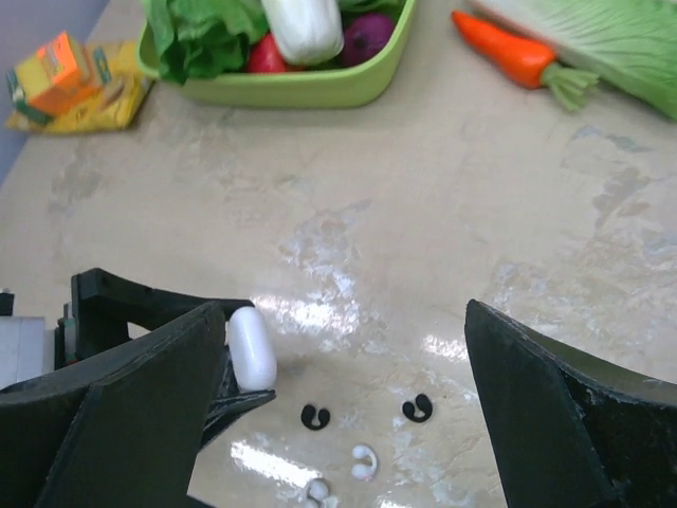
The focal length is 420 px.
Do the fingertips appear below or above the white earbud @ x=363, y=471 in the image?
above
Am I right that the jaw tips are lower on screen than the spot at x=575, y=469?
no
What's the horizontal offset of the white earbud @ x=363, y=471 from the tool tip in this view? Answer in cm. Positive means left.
-1.6
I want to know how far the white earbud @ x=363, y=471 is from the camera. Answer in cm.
36.5
